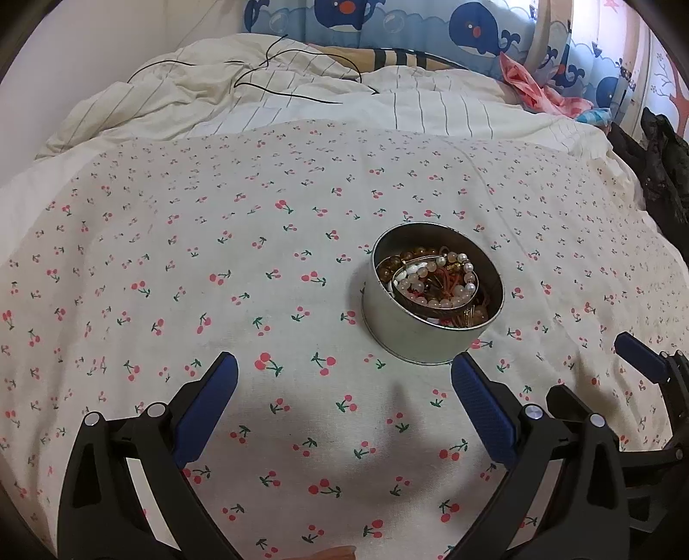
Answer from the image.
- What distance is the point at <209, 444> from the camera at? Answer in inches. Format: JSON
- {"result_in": 5.0}
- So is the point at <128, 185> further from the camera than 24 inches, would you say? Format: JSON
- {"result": false}
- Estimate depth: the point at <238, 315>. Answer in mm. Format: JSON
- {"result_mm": 182}
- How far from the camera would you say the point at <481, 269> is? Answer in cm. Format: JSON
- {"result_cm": 18.7}
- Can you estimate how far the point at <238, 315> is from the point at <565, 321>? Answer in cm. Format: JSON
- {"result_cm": 28.8}
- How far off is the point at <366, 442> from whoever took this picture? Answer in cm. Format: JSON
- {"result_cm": 13.4}
